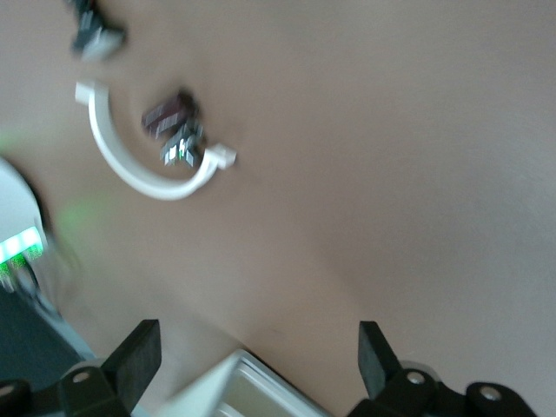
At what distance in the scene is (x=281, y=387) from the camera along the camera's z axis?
1.738 feet

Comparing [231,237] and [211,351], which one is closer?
[231,237]

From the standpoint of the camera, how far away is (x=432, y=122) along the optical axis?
28.6 cm

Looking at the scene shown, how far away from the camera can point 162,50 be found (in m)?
0.339

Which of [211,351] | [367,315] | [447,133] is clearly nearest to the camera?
[447,133]

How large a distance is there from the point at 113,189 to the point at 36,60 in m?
0.175

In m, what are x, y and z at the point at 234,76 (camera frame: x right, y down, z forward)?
(-0.044, -0.132, 0.326)

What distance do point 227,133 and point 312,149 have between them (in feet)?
0.310

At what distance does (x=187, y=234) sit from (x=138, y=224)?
0.270 ft

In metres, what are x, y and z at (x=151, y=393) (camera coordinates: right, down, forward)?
(-0.287, 0.403, 0.741)

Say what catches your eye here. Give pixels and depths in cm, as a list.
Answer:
- small black clip (93, 32): 32.4 cm

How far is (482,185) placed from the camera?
29.6cm

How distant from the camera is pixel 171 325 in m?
0.577

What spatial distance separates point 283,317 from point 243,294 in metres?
0.064

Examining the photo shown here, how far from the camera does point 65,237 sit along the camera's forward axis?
1.837 feet

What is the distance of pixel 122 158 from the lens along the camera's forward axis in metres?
0.412

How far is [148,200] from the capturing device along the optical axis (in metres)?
0.451

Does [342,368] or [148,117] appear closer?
[148,117]
